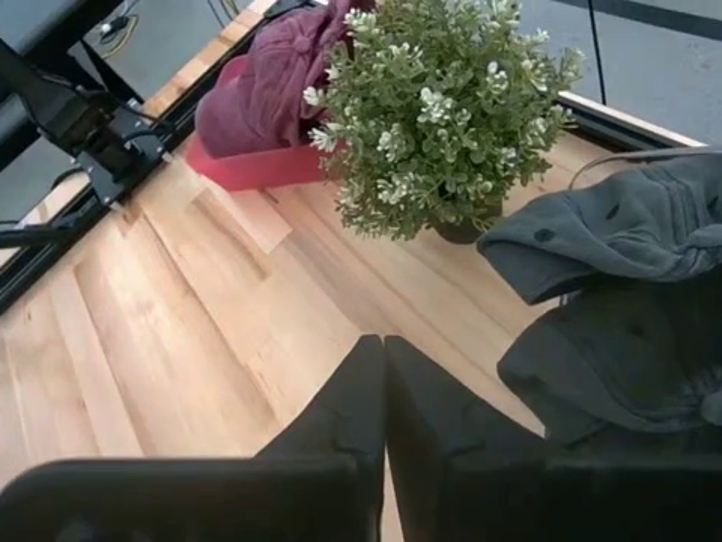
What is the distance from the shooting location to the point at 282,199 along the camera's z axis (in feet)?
1.941

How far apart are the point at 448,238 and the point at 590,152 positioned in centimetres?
15.1

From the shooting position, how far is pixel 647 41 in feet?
5.072

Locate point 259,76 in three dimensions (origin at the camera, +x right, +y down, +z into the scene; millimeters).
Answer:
(-107, -204, 505)

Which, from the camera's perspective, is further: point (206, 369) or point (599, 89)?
point (599, 89)

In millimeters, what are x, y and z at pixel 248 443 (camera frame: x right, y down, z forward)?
(-106, 161, 451)

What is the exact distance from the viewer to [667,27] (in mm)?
1537

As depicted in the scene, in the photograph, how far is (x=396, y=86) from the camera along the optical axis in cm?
30.4

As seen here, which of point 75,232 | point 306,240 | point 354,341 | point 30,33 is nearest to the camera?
point 354,341

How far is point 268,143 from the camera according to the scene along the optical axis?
53.6 cm

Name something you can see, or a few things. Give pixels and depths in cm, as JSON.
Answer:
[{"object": "red bin", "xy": [254, 163], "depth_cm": 56.2}]

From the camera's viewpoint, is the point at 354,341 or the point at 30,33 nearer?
the point at 354,341

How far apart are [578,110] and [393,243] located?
214mm

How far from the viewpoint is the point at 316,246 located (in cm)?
53.3

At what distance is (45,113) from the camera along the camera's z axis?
1.975 ft

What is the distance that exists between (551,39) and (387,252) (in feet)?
5.205

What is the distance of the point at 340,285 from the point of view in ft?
1.628

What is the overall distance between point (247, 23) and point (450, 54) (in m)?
0.644
